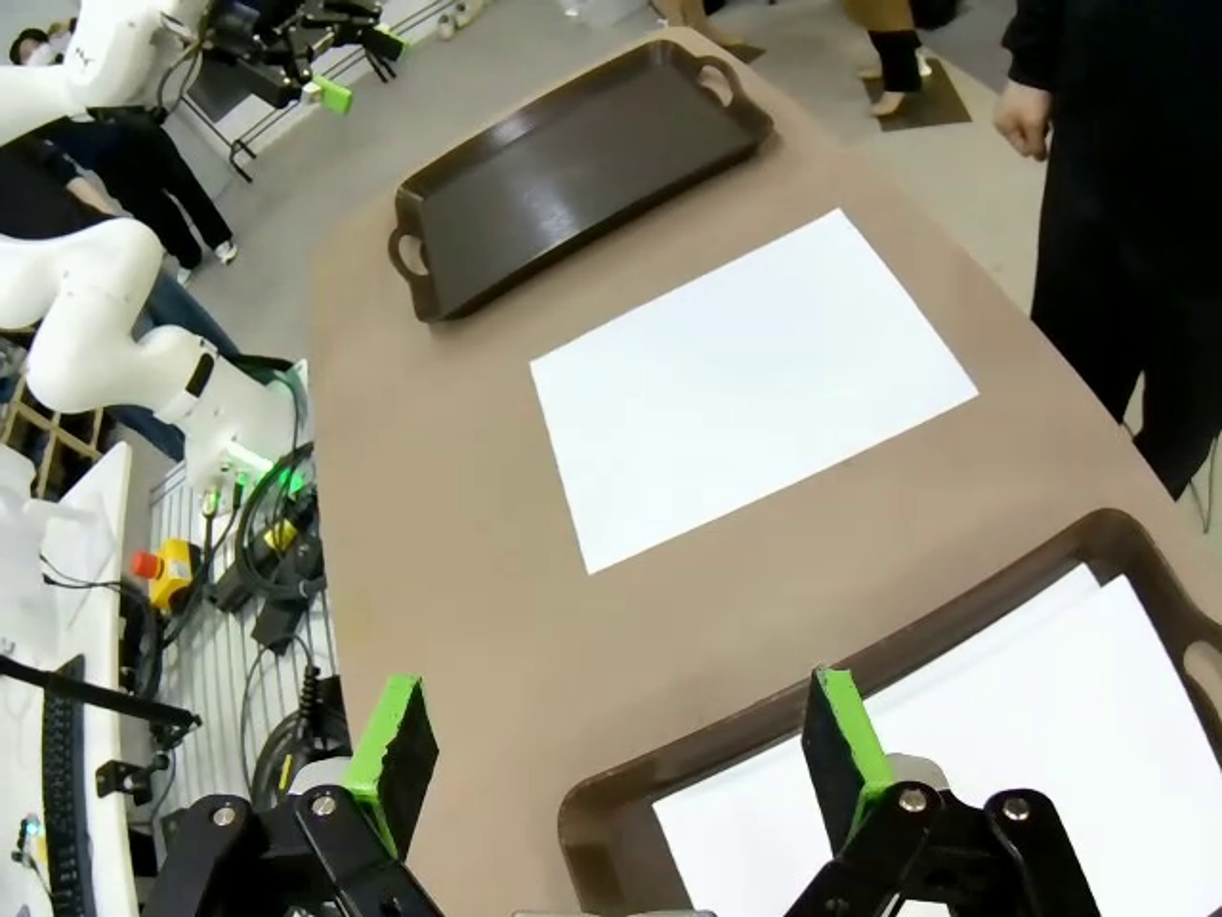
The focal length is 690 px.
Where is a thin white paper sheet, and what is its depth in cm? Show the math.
Location: (795, 358)
Opposite edges: (559, 473), (911, 301)
Size in pixels = √((911 - 559)² + (473 - 301)²) = 392 px
True size ≈ 29.8 cm
Depth = focal length × true size / size in pixels = 690 × 29.8 / 392 = 52.5 cm
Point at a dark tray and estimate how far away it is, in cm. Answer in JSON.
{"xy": [638, 128], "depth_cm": 68.8}
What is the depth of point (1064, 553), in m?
0.345
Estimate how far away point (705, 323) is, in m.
0.536
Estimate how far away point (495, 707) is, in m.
0.456
